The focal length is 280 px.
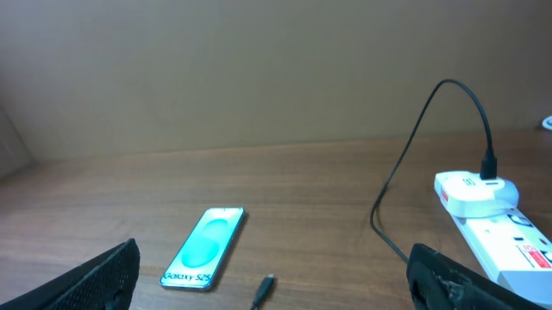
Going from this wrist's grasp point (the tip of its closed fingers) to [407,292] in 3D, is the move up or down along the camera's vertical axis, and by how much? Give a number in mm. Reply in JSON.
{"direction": "down", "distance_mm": 102}

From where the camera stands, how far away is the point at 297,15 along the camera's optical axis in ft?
1.758

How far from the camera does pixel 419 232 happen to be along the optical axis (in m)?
0.340

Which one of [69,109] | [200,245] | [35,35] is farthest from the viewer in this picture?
[69,109]

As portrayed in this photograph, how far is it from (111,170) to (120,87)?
8.47 inches

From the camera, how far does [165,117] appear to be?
2.359ft

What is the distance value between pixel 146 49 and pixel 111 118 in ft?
0.784

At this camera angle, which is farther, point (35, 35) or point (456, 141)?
point (35, 35)

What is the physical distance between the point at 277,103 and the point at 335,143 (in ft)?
0.516

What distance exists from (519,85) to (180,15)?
2.191 feet

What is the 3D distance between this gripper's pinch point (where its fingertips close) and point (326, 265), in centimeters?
25.3

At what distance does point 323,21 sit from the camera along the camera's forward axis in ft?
1.741

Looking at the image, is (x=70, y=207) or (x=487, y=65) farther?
(x=70, y=207)

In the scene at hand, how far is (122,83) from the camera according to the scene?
0.702 metres

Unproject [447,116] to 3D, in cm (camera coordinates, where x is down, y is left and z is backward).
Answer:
(-7.5, -34.7, -55.4)

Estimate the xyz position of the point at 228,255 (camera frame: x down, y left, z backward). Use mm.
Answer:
(132, 59, -364)

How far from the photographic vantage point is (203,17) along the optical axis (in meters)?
0.579

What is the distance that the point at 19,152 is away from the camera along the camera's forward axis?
2.948 feet

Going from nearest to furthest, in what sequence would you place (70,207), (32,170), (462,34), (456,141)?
1. (462,34)
2. (456,141)
3. (70,207)
4. (32,170)

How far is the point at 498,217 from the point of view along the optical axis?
0.993 ft

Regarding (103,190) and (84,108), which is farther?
(84,108)

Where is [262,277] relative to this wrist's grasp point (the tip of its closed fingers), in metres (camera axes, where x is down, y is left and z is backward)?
(0.108, 0.012, -0.228)

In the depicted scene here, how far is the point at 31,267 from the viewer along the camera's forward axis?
41.3 centimetres

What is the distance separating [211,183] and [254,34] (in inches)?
12.44

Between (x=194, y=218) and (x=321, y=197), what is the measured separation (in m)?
0.207

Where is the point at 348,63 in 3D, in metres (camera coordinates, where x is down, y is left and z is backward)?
(-0.180, -0.150, -0.553)

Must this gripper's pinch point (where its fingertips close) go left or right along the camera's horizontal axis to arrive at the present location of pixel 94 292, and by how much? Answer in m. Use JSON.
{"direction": "left", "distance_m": 0.046}
